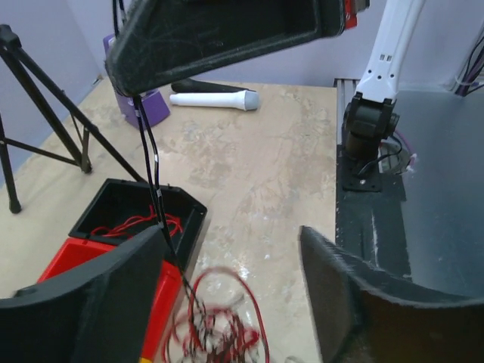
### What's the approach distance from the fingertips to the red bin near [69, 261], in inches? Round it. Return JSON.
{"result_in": 5}

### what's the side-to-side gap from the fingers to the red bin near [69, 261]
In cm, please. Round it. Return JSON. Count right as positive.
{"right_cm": -26}

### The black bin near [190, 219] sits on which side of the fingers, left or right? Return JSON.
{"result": "left"}

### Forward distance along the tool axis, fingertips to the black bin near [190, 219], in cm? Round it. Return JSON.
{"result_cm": 20}

